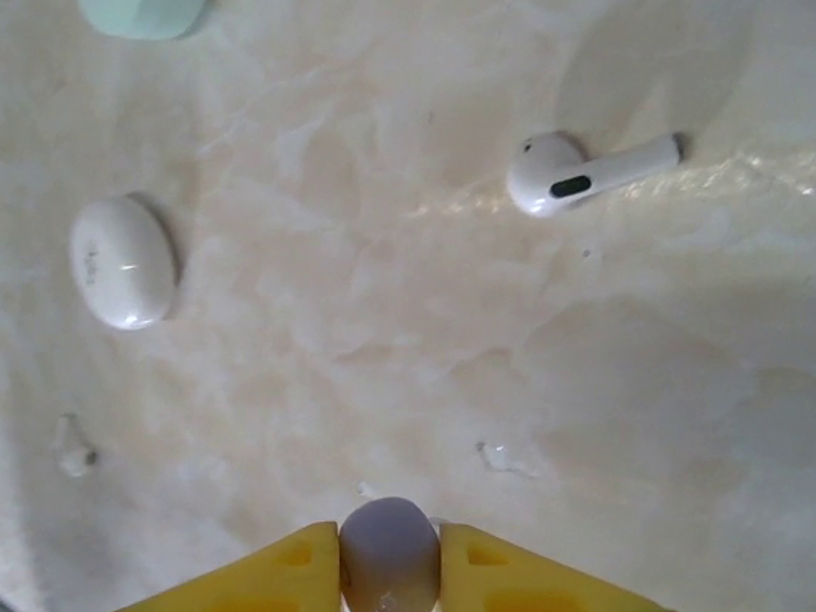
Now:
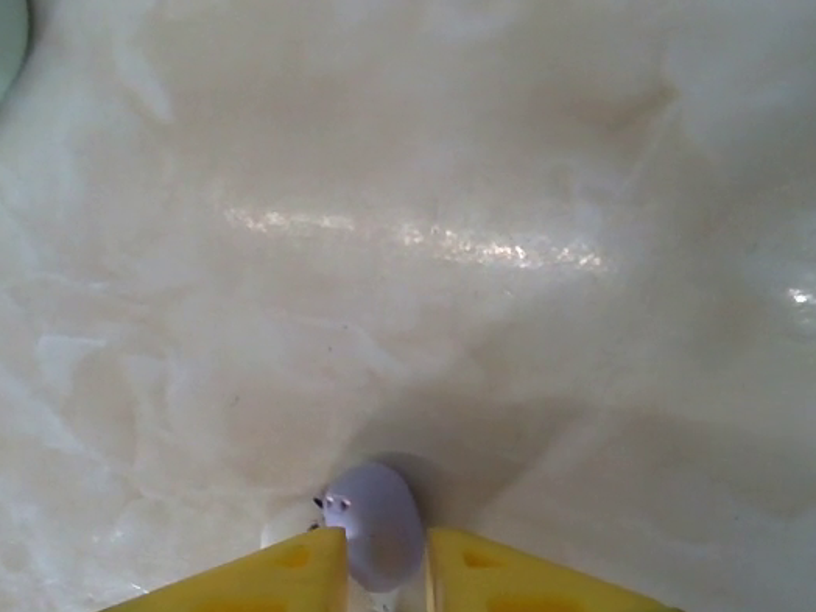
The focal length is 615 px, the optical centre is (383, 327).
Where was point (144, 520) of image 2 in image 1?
[374, 262]
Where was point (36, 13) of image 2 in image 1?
out of view
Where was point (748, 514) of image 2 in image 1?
out of view
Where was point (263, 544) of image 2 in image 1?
[473, 237]
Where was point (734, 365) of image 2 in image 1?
out of view
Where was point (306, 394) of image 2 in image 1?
[486, 81]
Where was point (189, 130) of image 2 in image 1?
out of view
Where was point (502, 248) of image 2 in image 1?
out of view
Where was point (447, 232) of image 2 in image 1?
out of view
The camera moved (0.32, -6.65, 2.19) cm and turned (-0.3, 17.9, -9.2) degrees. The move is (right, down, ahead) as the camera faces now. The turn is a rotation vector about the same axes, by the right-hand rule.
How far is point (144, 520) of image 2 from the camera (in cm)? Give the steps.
Match in image 1: (374, 262)
Lens distortion: small
Without the rotation = (374, 262) rotated by (0.3, -17.9, 9.2) degrees = (187, 239)
Parallax in y = 239 - 520 = -281 px
Pixels from centre = 239 - 327 = -88 px
Depth = (focal length * move down - pixels from centre * move ahead) / parallax = (615 * (-6.65) - (-88) * 2.19) / (-281) = (-4089.75 - (-192.72)) / (-281) = -3897.03 / (-281) = 13.9 cm
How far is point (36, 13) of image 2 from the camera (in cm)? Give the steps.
Match in image 1: out of view, so can't triangulate
Depth by eye ≈ 12.3 cm
